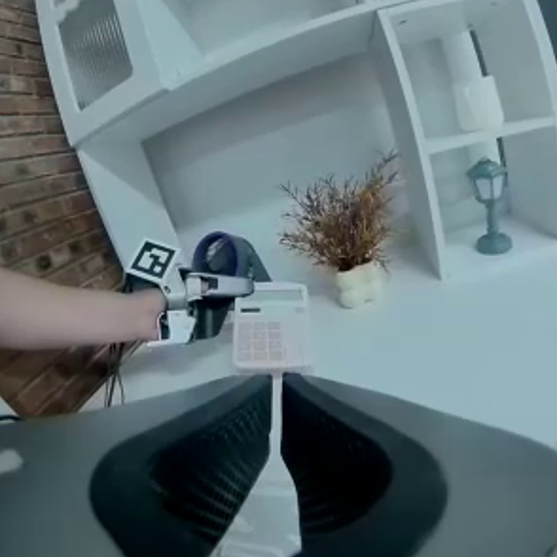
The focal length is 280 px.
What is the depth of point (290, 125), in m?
0.77
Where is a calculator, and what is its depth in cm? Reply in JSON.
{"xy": [273, 317], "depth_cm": 43.6}
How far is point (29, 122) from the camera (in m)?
0.57
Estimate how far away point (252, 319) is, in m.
0.43
